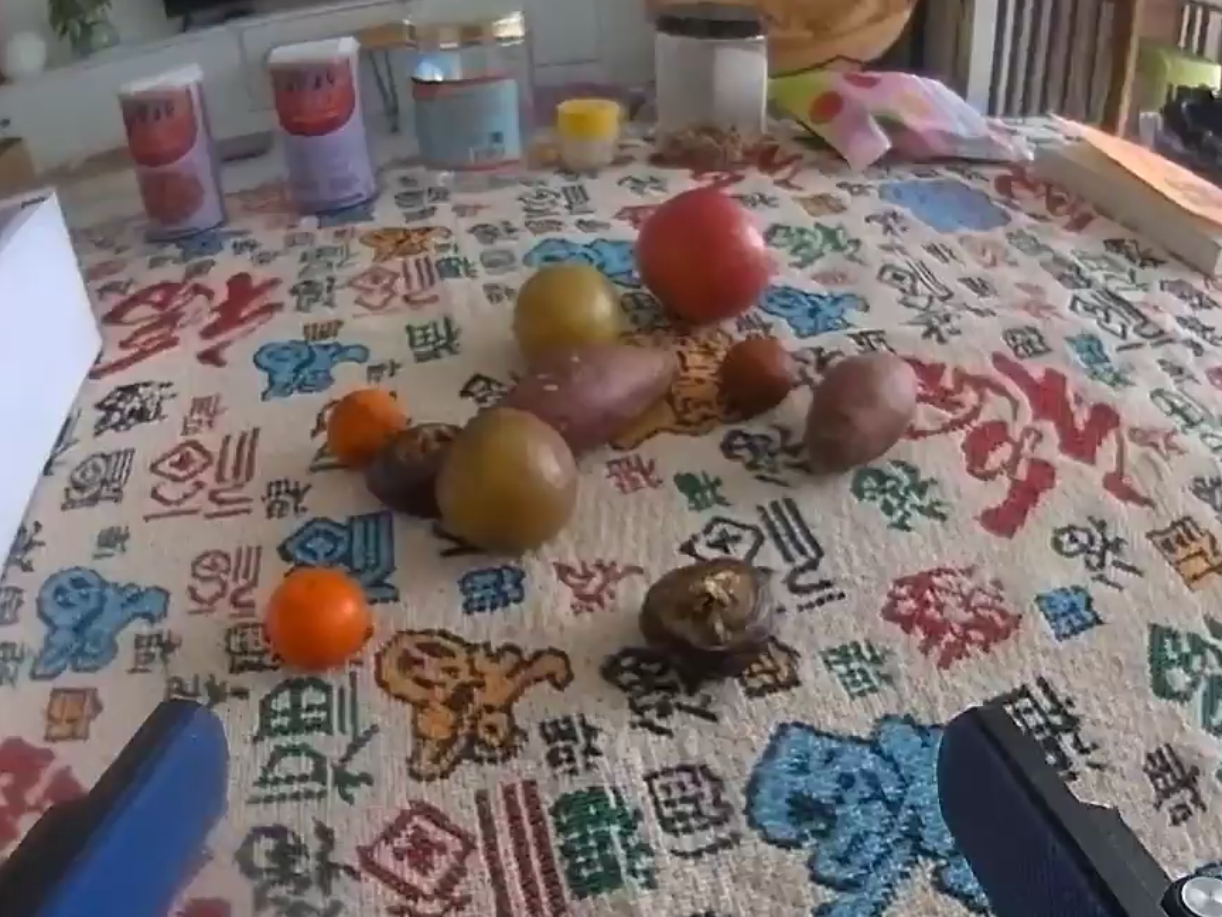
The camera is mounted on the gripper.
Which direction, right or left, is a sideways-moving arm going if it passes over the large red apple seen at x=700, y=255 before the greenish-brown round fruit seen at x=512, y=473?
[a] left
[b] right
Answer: [a] left
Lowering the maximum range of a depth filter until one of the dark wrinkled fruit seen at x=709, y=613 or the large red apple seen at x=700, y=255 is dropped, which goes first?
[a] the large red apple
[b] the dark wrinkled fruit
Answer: [a] the large red apple
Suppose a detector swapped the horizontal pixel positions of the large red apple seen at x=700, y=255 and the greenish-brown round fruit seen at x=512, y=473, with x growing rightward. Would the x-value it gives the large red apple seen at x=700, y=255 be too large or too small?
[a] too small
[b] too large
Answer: [a] too small
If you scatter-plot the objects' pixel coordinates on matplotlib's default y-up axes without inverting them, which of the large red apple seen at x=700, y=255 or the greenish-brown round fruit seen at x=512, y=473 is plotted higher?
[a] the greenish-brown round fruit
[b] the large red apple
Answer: [a] the greenish-brown round fruit
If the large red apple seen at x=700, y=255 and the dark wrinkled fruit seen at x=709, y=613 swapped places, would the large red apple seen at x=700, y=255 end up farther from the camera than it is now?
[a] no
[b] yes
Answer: [a] no
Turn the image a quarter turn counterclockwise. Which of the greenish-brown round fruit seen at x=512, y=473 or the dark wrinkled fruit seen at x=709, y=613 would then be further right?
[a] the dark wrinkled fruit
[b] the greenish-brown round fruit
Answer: [a] the dark wrinkled fruit
